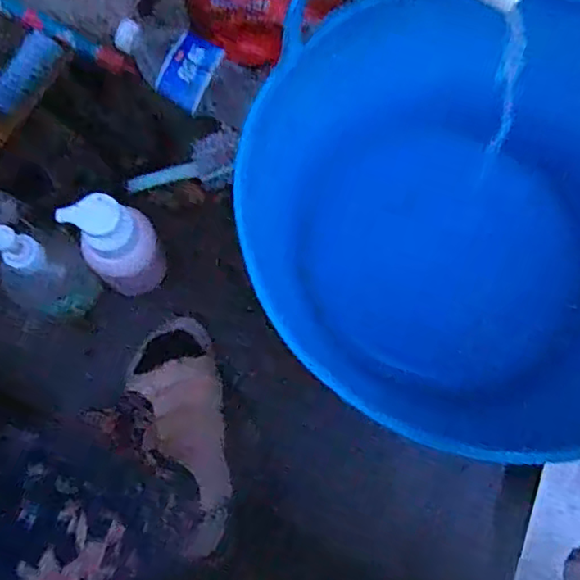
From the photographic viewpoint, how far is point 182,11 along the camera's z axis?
70.5 centimetres

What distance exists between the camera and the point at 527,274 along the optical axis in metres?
0.61

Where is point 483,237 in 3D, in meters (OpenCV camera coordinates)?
(0.200, -0.055, 0.628)

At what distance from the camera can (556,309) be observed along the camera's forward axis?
0.60 m

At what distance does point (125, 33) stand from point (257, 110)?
235 millimetres

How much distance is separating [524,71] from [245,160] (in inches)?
11.34

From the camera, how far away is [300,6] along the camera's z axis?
1.502ft

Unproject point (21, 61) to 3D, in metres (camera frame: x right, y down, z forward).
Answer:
(-0.262, -0.223, 0.564)

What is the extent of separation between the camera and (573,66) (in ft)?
1.78

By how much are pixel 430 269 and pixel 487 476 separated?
21.6 cm

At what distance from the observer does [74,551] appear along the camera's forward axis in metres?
0.23

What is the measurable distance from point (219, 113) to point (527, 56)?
308mm

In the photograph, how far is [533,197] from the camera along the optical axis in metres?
0.60

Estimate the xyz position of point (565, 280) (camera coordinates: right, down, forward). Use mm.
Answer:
(267, -10, 594)

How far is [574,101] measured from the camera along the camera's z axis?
21.87 inches

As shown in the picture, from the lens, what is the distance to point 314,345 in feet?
1.60
